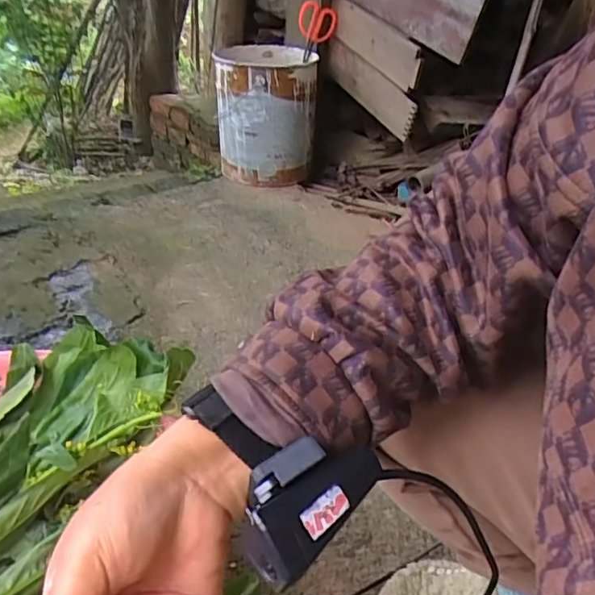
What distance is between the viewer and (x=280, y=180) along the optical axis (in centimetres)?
158.3

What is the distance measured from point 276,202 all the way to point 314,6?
547 mm

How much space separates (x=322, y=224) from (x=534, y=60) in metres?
0.687

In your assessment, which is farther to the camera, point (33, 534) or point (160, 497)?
point (33, 534)

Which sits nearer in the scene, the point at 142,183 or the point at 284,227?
the point at 284,227

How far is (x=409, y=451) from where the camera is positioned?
1.242 feet

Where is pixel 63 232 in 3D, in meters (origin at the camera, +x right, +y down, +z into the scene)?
(-0.536, -0.149, 1.290)

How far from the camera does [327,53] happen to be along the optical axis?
155.4 cm

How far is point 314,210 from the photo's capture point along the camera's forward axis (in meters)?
1.446

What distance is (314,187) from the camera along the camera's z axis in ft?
5.320

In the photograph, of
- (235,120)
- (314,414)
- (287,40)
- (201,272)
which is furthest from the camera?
(287,40)

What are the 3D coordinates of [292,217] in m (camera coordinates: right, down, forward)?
(-0.013, -0.202, 1.410)

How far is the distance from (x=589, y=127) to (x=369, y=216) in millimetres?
1235

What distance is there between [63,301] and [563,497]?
0.996 meters

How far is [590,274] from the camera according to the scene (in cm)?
21.0

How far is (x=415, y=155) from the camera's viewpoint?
156.9cm

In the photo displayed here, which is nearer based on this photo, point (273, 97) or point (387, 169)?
point (273, 97)

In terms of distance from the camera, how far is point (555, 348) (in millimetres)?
243

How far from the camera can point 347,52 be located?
1.525 m

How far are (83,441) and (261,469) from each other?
25.0 centimetres

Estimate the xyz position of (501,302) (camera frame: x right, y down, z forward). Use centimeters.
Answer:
(10.1, 0.3, 27.5)

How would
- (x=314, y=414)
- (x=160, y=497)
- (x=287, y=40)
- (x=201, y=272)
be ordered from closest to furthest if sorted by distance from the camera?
(x=160, y=497) < (x=314, y=414) < (x=201, y=272) < (x=287, y=40)

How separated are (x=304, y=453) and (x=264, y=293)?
89.4 centimetres
